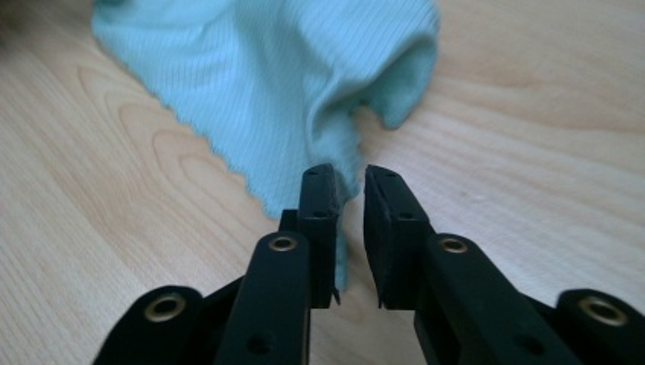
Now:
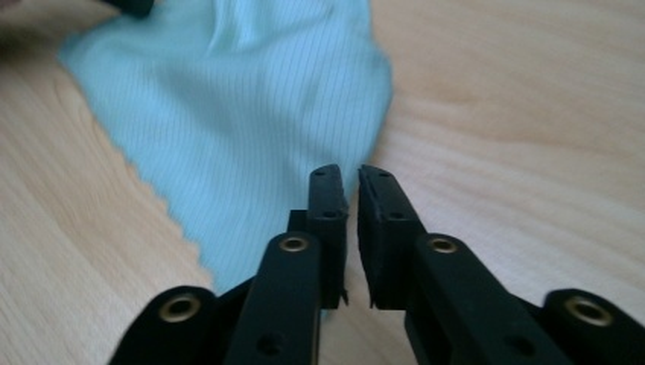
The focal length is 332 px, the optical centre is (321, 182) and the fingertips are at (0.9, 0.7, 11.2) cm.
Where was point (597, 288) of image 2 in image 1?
out of view
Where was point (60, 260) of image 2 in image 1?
[92, 259]
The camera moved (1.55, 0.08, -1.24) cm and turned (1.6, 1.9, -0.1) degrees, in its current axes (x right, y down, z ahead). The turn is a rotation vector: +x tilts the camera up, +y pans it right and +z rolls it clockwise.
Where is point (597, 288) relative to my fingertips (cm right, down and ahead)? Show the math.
Match in image 1: out of view, so can't triangulate
Estimated depth ≈ 12.0 cm
Right of the camera = (x − centre x) × depth / focal length = (597 − 321) × 12.0 / 332 = 10.0 cm
Down from the camera = (y − centre y) × depth / focal length = (288 − 182) × 12.0 / 332 = 3.8 cm
Offset = (right, down, depth) − fingertips = (10.0, 3.8, 12.0) − (0.9, 0.7, 11.2) = (9.1, 3.1, 0.8) cm
Would the fingertips close on that exact spot? no
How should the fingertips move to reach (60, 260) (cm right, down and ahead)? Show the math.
Match in image 1: (92, 259)
Lens distortion: small
Corrected for the turn = (92, 259) rotated by (-1.6, -1.9, 0.1) degrees = (74, 270)
Parallax in x = 74 − 60 = 14 px
Pixels from centre = 74 − 321 = -247 px
Depth = (focal length × move right − pixels from centre × move ahead) / parallax = (332 × 1.55 − (-247) × (-1.24)) / 14 = (514.6 − 306.28) / 14 = 208.32 / 14 = 14.9 cm
Right of the camera ≈ -11.9 cm
Down from the camera ≈ 3.6 cm
Offset = (right, down, depth) − fingertips = (-11.9, 3.6, 14.9) − (0.9, 0.7, 11.2) = (-12.8, 2.9, 3.7) cm
Would the fingertips close on that exact spot? no
